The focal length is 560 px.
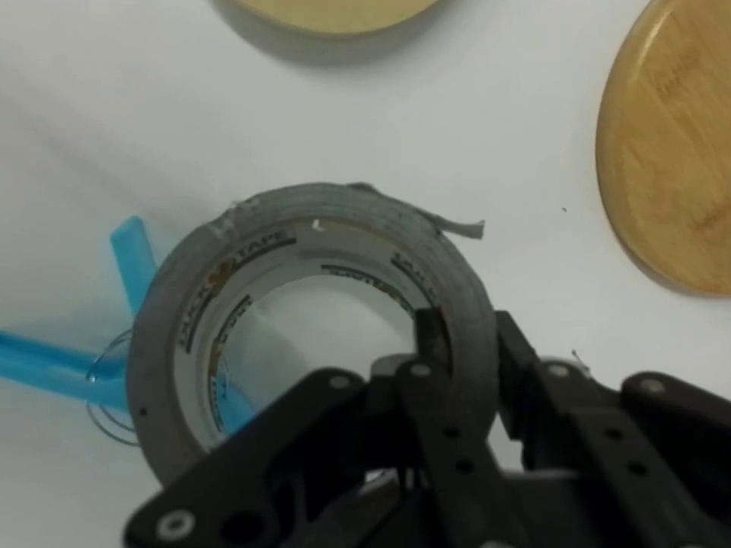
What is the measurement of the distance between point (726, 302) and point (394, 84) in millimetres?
211

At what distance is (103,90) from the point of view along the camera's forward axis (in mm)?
206

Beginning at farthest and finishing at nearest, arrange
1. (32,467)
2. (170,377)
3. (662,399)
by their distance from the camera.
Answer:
(32,467) → (170,377) → (662,399)

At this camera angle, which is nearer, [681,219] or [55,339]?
[55,339]

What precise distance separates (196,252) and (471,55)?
14.4 centimetres

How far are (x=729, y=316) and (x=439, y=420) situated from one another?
26.6cm

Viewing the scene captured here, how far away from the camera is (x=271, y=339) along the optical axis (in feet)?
0.815

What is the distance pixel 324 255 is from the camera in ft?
0.580

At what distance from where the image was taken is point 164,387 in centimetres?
15.1

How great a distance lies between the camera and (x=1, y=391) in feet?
0.755

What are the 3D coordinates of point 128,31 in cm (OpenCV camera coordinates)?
(-8.7, -8.9, 20.3)

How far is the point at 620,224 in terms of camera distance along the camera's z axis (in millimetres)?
260

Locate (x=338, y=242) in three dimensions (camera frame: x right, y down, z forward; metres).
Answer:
(-0.008, -0.010, 0.169)

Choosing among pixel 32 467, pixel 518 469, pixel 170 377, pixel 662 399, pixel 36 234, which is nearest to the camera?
pixel 662 399

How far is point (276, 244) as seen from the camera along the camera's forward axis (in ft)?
0.549

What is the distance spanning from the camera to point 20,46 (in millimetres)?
197

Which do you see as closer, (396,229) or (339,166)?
(396,229)

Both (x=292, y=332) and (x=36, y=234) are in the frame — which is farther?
(x=292, y=332)

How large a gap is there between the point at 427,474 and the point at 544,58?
8.06 inches

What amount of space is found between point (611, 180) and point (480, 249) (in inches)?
2.56

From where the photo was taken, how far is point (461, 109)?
0.775 ft

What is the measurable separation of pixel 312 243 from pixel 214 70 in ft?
0.296

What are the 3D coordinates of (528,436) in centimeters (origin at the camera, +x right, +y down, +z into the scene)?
(3.9, 3.9, 13.6)
